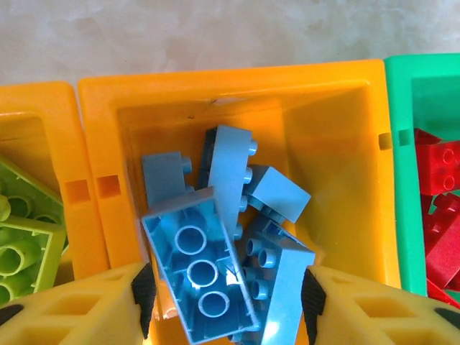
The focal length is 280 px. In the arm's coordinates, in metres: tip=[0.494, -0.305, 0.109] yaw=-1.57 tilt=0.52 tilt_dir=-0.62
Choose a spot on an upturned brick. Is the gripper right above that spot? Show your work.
Upturned brick: pixel (198, 276)
Going straight down, the gripper lands at: (208, 254)
Error right in the image ~ -0.004 m
Error up in the image ~ -0.010 m
Image right, in the arm's axes = (cos(yaw), sin(yaw)) = (cos(-1.57), sin(-1.57)) = (0.001, -1.000)
Image up, in the arm's axes = (-sin(yaw), cos(yaw)) = (1.000, 0.001)
Move = error right * image right + error up * image up = -0.004 * (0.001, -1.000) + (-0.010) * (1.000, 0.001) = (-0.010, 0.004) m
New position = tip + move = (0.494, -0.305) + (-0.010, 0.004) = (0.484, -0.301) m
Length of the move = sqrt((-0.010)**2 + 0.004**2) = 0.011 m
Lined up (within 0.02 m)? 0.011 < 0.02, so yes
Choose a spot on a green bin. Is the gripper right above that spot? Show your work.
Green bin: pixel (399, 144)
Going straight down, the gripper lands at: (208, 254)
Error right in the image ~ 0.079 m
Error up in the image ~ 0.047 m
Image right, in the arm's axes = (cos(yaw), sin(yaw)) = (cos(-1.57), sin(-1.57)) = (0.001, -1.000)
Image up, in the arm's axes = (-sin(yaw), cos(yaw)) = (1.000, 0.001)
Move = error right * image right + error up * image up = 0.079 * (0.001, -1.000) + 0.047 * (1.000, 0.001) = (0.047, -0.079) m
New position = tip + move = (0.494, -0.305) + (0.047, -0.079) = (0.541, -0.384) m
Length of the move = sqrt(0.047**2 + (-0.079)**2) = 0.092 m
Lined up (within 0.02 m)? 0.092 >= 0.02, so no
